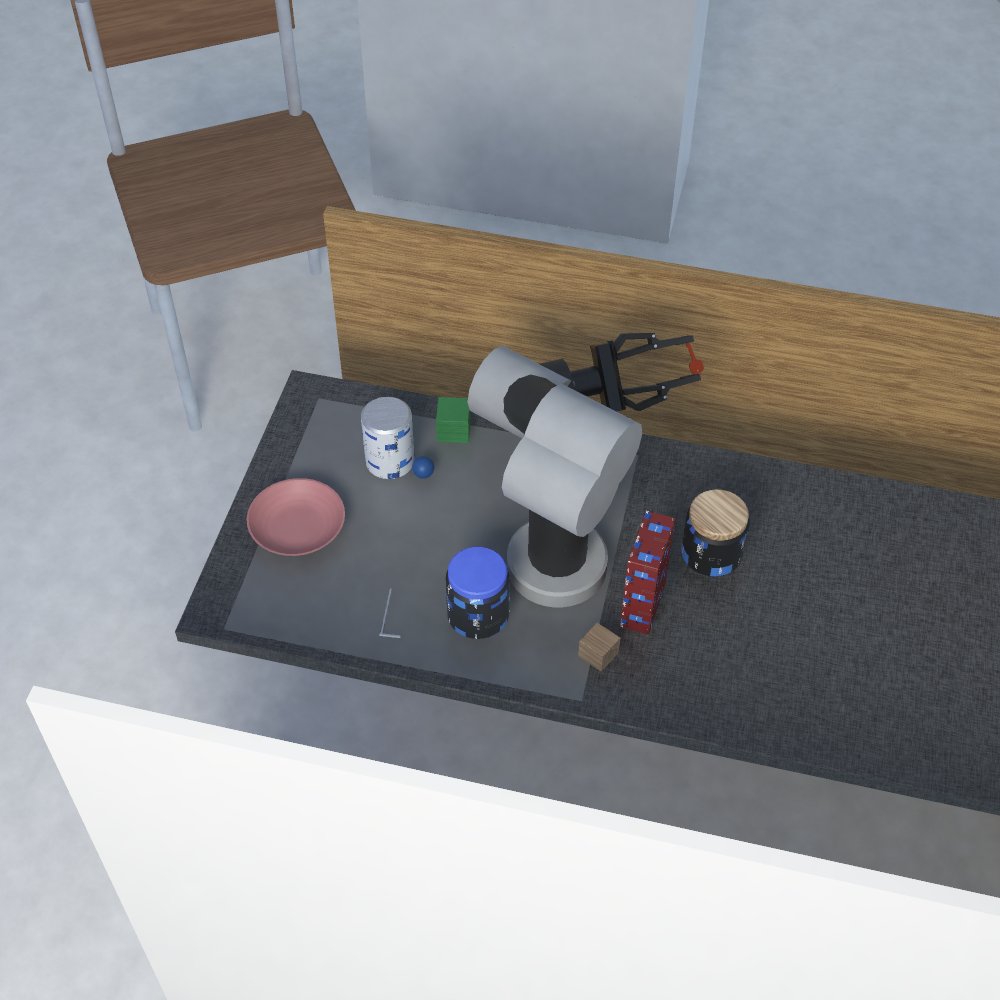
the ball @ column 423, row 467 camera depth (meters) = 2.24
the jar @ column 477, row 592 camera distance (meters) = 2.01
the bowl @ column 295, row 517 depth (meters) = 2.22
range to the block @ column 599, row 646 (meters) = 2.04
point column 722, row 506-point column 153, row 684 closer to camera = point column 722, row 506
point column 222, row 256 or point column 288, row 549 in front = point column 288, row 549
